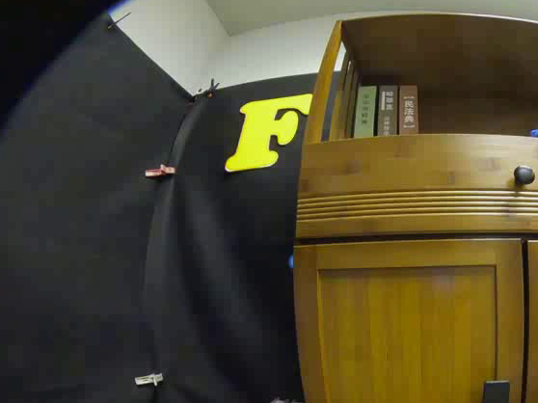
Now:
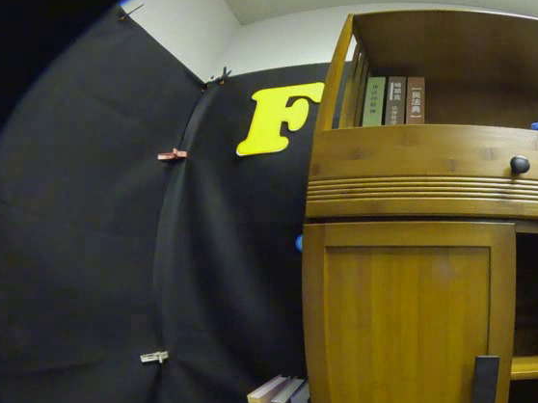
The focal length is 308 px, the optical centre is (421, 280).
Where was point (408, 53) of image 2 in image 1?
[399, 61]
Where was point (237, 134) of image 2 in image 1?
[226, 149]
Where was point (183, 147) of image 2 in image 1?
[171, 163]
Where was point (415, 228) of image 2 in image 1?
[414, 246]
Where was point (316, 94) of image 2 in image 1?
[305, 106]
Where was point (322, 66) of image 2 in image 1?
[310, 76]
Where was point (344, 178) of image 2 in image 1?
[336, 195]
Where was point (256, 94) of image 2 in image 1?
[245, 107]
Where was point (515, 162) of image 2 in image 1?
[519, 172]
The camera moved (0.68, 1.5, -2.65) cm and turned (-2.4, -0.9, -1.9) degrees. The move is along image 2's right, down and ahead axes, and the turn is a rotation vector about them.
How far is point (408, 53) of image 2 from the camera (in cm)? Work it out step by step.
Match in image 1: (399, 61)
Lens distortion: too large to triangulate
Estimated depth ≈ 58.9 cm
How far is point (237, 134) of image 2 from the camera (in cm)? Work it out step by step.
Match in image 1: (226, 149)
Lens distortion: too large to triangulate
Estimated depth ≈ 78.4 cm
